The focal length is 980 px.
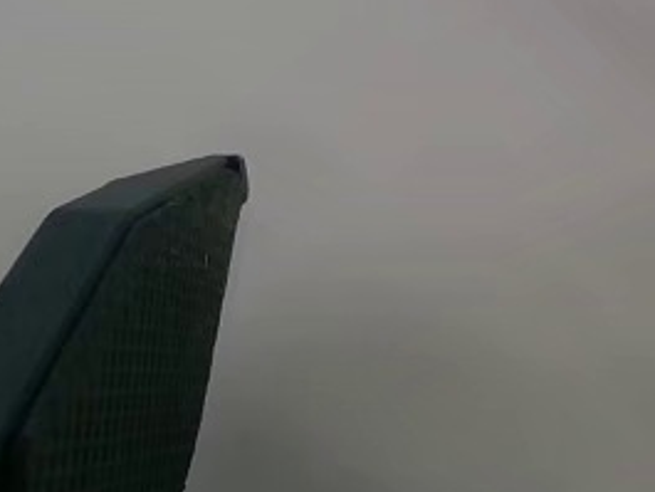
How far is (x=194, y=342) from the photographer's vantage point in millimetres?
89

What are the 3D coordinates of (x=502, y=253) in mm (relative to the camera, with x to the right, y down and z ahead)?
(22, 1, 123)

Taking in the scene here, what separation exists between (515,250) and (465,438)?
27 mm

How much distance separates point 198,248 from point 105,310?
0.02 m

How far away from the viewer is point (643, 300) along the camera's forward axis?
11.8cm

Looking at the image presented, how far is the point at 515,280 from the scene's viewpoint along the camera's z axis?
12.0cm

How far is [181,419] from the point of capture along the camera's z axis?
3.41 inches

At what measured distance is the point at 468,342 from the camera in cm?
11.4

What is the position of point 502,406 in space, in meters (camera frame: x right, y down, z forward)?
(0.020, 0.018, 0.109)

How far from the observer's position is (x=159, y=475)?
8.2 centimetres

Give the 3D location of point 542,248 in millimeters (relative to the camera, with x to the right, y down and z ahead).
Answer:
(27, 0, 124)

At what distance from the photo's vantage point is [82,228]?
0.08 metres

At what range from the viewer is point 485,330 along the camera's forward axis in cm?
11.5

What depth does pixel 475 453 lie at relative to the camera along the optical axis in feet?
0.35
